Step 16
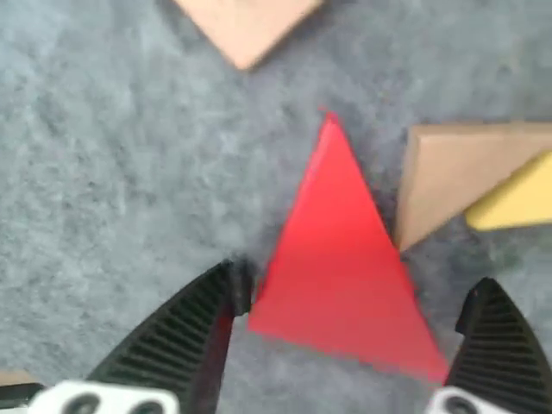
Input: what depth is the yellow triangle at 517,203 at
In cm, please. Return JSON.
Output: {"answer_cm": 10.0}
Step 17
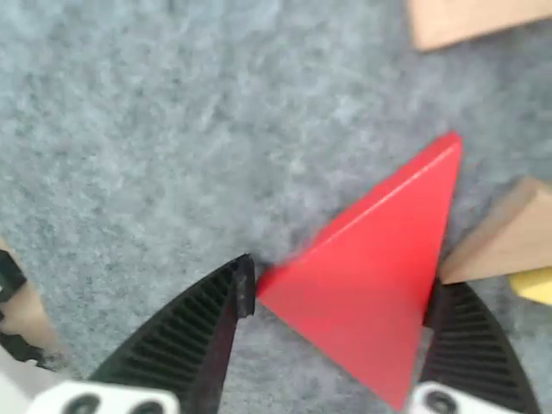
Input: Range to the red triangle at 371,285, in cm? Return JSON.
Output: {"answer_cm": 11.0}
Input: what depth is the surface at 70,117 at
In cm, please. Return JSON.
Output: {"answer_cm": 10.4}
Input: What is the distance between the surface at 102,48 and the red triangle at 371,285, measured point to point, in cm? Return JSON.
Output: {"answer_cm": 9.2}
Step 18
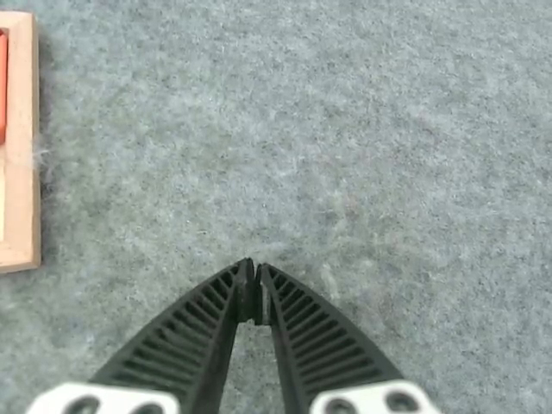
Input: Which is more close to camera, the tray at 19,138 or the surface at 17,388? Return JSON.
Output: {"answer": "surface at 17,388"}
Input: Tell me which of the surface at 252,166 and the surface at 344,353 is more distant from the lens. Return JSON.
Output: {"answer": "surface at 252,166"}
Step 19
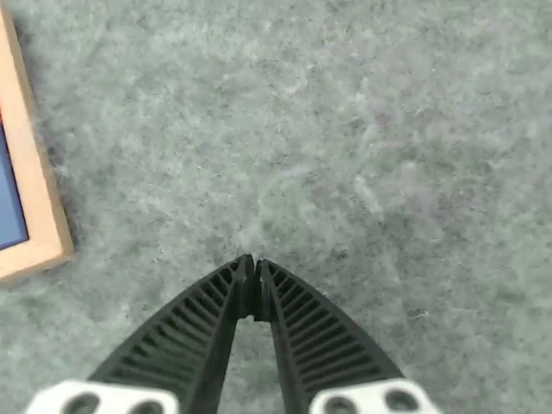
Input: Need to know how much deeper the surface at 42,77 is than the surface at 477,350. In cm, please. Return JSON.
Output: {"answer_cm": 3.1}
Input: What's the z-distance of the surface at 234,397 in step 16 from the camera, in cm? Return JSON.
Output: {"answer_cm": 15.0}
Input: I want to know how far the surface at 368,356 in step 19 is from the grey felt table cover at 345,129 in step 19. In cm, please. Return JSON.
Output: {"answer_cm": 10.0}
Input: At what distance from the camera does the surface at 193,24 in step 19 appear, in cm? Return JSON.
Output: {"answer_cm": 17.9}
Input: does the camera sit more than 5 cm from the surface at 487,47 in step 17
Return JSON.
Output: {"answer": true}
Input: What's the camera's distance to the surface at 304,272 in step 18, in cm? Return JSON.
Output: {"answer_cm": 17.9}
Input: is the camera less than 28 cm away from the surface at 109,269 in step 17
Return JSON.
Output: {"answer": true}
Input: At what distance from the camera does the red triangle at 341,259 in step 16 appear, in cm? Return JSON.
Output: {"answer_cm": 11.5}
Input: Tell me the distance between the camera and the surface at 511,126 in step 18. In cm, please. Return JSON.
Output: {"answer_cm": 24.0}
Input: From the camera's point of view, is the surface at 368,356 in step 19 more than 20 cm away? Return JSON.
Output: {"answer": false}
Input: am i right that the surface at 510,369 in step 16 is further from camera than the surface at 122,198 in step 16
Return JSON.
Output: {"answer": false}
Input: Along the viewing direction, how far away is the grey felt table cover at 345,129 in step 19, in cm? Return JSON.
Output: {"answer_cm": 16.3}
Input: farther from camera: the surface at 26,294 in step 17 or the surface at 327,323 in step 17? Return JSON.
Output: {"answer": "surface at 26,294 in step 17"}
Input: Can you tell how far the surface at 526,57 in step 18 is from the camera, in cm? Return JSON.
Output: {"answer_cm": 26.8}
